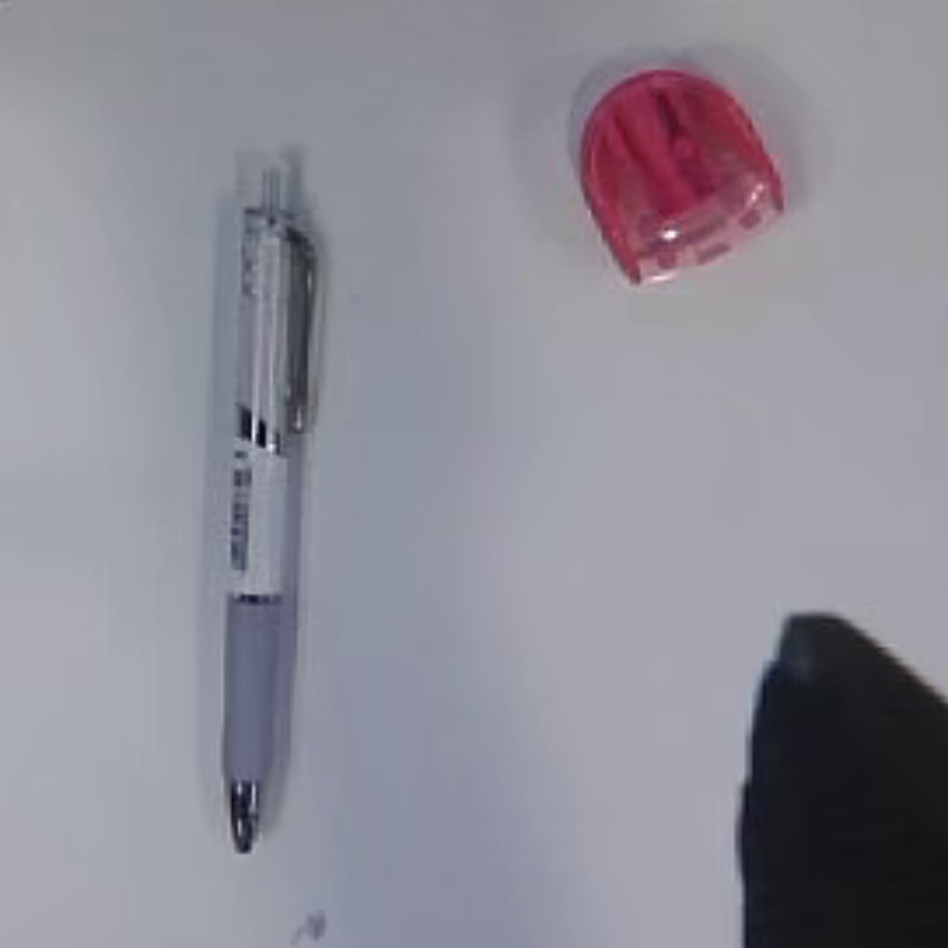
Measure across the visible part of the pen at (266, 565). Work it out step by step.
True span ≈ 14.5 cm
Edges: (256, 834), (281, 170)
Span in pixels = √((281 − 256)² + (834 − 170)²) = 664 px
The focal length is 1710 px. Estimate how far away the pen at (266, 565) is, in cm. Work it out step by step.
Depth = focal length × true span ÷ span in pixels = 1710 × 14.5 ÷ 664 = 37.3 cm
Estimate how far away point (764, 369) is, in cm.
36.1
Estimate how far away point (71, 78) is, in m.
0.387
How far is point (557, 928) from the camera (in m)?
0.369
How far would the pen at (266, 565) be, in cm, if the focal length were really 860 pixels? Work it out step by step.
Depth = focal length × true span ÷ span in pixels = 860 × 14.5 ÷ 664 = 18.8 cm
